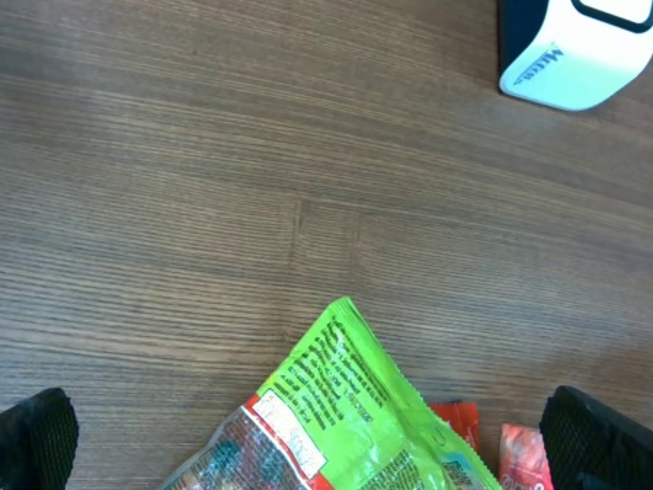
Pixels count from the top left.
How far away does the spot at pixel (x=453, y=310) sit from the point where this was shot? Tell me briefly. Seen from the camera, the spot at pixel (x=453, y=310) lies at a depth of 29.1 centimeters.
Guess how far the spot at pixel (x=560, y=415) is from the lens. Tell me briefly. Along the camera's viewing axis, the spot at pixel (x=560, y=415) is 9.1 centimeters out.
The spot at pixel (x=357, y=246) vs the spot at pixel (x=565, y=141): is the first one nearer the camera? Yep
